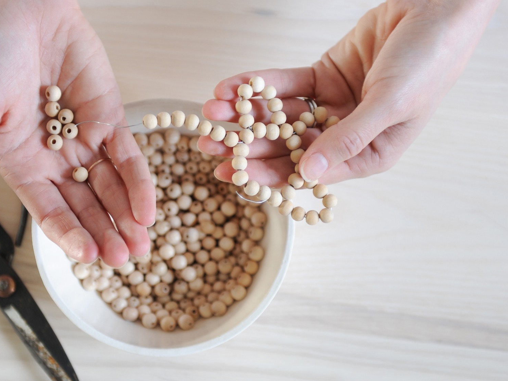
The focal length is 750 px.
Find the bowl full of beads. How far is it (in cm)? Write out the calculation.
Position in the image: (185, 249)
Opposite edges: (139, 351), (221, 126)
Apparent size = √((221 - 139)² + (351 - 126)²) = 239 px
Actual size ≈ 13.4 cm
Distance from the camera = focal length · actual size / apparent size = 750 · 13.4 / 239 = 42.1 cm
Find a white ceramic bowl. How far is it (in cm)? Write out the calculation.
Position in the image: (162, 339)
Opposite edges: (53, 296), (288, 260)
Apparent size = √((288 - 53)² + (296 - 260)²) = 238 px
Actual size ≈ 12.3 cm
Distance from the camera = focal length · actual size / apparent size = 750 · 12.3 / 238 = 38.8 cm
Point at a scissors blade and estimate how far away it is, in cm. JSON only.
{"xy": [38, 334], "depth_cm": 39.6}
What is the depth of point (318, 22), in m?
0.448
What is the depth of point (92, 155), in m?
0.399
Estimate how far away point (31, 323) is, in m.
0.397
